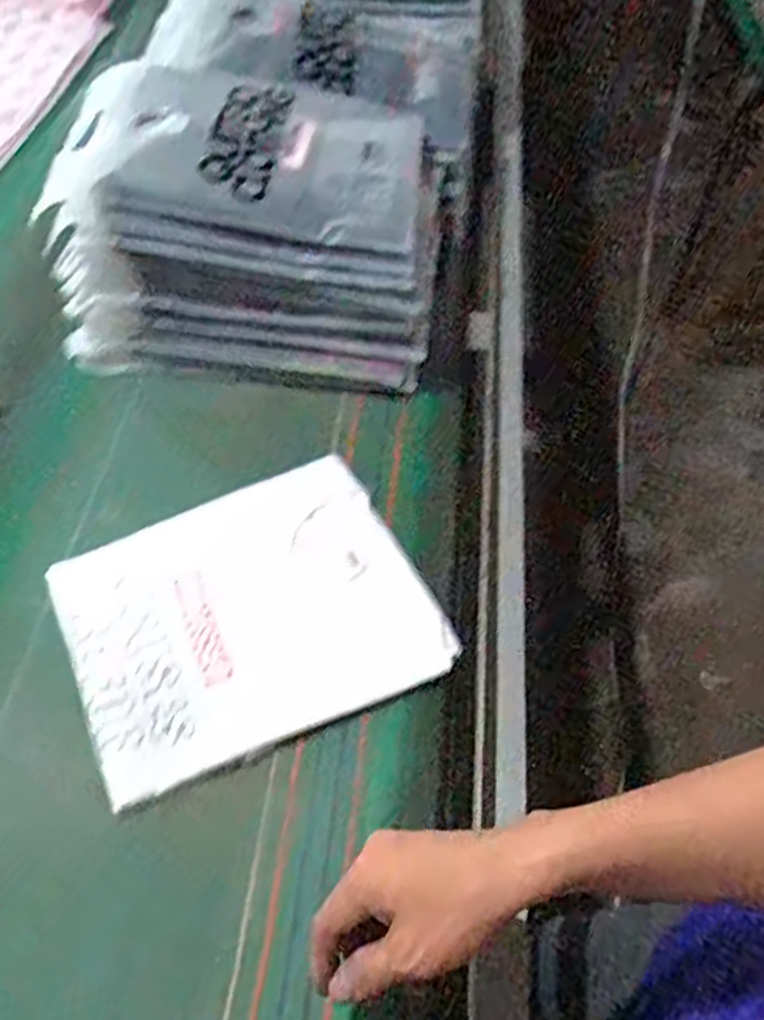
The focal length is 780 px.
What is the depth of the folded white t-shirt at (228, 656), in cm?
64.5
